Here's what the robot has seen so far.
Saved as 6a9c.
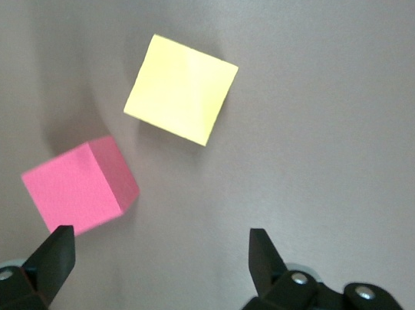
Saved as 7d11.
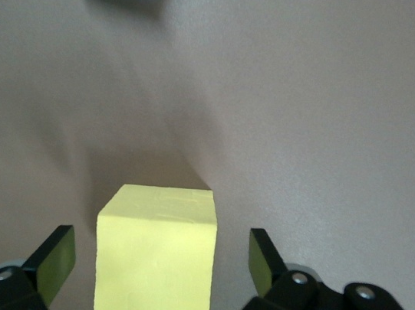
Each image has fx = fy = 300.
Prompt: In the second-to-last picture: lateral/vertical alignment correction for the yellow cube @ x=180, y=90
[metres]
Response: right: 0.010 m, up: 0.086 m

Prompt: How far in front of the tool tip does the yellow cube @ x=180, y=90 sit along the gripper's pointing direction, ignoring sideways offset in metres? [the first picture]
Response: 0.051 m

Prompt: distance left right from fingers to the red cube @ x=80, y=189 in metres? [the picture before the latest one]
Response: left: 0.064 m

